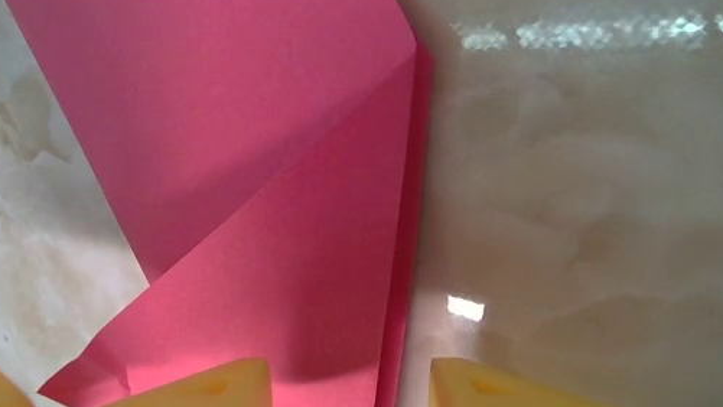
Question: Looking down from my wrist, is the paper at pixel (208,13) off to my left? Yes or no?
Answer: Yes

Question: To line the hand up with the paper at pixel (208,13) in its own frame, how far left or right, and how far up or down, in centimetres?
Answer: Left 2.8 centimetres; up 5.2 centimetres

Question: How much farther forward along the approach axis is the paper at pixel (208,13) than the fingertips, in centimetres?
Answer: 4.5 centimetres

